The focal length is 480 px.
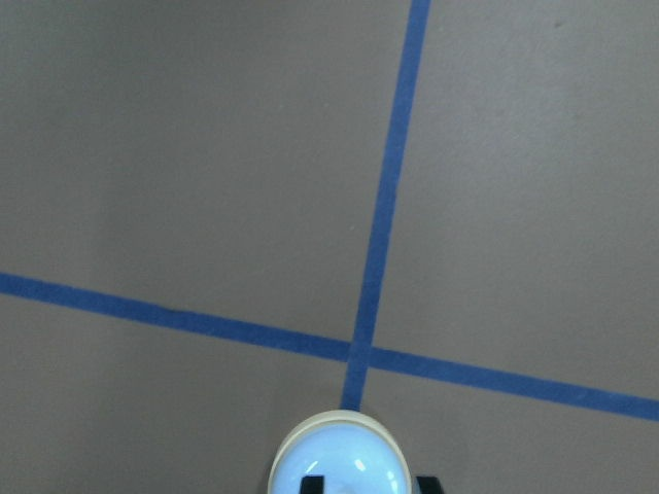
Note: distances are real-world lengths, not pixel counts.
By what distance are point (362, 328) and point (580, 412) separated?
111mm

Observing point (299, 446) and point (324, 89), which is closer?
point (299, 446)

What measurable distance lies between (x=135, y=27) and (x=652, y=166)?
0.916ft

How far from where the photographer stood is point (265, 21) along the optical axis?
0.251 m

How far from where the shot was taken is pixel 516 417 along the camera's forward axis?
0.226 m

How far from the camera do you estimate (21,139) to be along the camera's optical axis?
0.244m

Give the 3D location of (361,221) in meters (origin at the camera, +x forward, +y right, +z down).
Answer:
(0.238, 0.016, -0.012)

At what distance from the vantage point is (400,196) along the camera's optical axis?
240 mm

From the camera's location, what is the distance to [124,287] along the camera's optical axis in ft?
0.770

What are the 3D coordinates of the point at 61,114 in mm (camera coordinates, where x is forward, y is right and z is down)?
(245, -139, -68)

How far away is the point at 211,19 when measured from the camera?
25.1 centimetres

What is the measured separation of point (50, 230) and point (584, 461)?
28.3 centimetres

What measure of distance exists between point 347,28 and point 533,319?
0.177 meters

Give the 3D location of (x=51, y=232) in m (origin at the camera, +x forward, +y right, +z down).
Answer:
(0.238, -0.139, -0.007)

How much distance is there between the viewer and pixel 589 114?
246 mm

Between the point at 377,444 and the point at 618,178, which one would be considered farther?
the point at 618,178

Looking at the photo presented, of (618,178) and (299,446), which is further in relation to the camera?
(618,178)

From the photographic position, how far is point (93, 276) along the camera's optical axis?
0.235 metres

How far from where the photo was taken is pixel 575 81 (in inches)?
9.77

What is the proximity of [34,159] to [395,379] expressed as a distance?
21.3 centimetres

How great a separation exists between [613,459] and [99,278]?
263 millimetres
